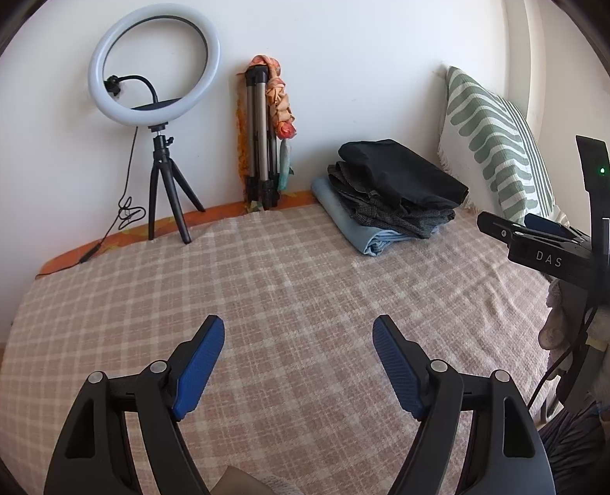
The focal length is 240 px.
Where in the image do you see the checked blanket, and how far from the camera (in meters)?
[288, 276], 0.340 meters

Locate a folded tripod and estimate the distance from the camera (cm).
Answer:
(261,136), 40.3 cm

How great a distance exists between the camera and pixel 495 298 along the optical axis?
302 mm

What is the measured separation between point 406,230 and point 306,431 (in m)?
0.35

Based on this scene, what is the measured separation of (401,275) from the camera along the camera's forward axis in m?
0.35

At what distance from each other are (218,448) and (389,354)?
19.3 cm

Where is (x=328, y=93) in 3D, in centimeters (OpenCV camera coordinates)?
(5.5, -34.9, 46.2)

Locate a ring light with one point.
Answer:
[153, 62]

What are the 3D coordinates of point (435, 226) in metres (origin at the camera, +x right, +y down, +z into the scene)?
(0.254, -0.043, 0.419)

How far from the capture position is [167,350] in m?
0.23

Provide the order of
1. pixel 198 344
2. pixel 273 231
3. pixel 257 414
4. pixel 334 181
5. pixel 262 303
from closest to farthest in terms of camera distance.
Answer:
pixel 198 344 < pixel 257 414 < pixel 262 303 < pixel 273 231 < pixel 334 181

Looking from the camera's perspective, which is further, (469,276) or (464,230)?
(464,230)

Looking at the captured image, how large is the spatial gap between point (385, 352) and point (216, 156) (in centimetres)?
49.1

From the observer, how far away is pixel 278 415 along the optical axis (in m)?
0.19

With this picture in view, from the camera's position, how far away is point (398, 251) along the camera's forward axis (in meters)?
0.40

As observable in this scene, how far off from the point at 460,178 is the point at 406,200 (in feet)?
1.21

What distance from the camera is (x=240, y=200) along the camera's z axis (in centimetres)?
53.9

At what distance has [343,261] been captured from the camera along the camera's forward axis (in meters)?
0.37

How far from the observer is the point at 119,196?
0.41m

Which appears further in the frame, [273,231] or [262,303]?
[273,231]
